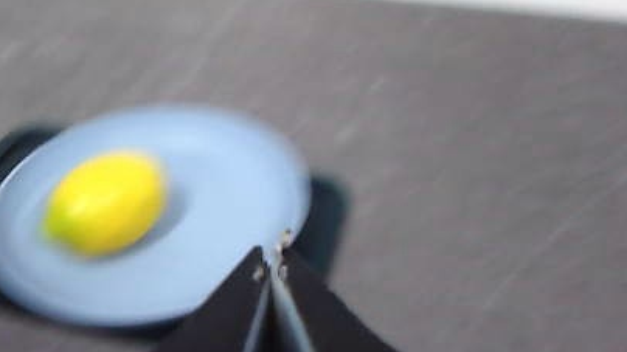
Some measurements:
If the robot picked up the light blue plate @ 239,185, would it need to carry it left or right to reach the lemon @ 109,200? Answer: left
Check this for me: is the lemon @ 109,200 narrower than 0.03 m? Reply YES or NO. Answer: NO
